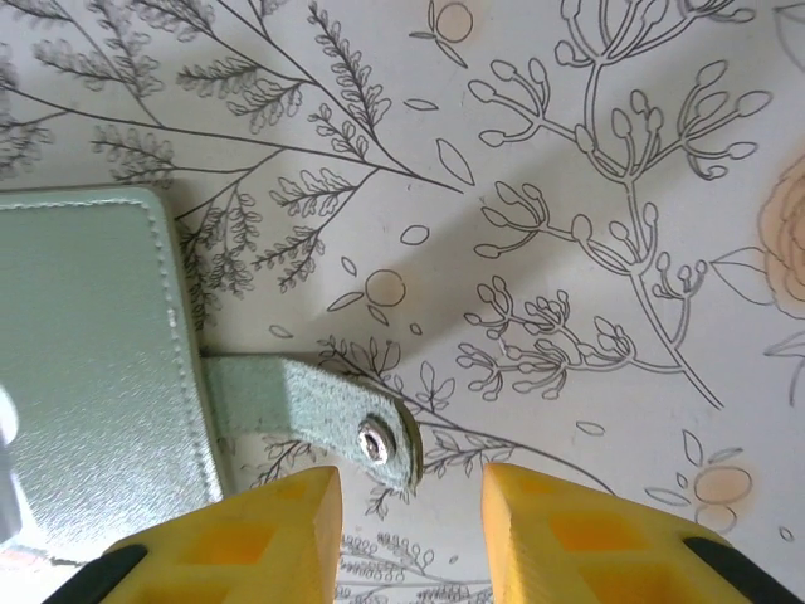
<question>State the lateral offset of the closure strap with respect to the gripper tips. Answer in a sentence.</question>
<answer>My estimate is 1.0 inches to the left.</answer>
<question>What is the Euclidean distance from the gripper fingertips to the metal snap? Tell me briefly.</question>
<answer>Something like 0.5 inches.</answer>
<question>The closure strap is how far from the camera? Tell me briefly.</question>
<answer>Approximately 4.6 inches.</answer>
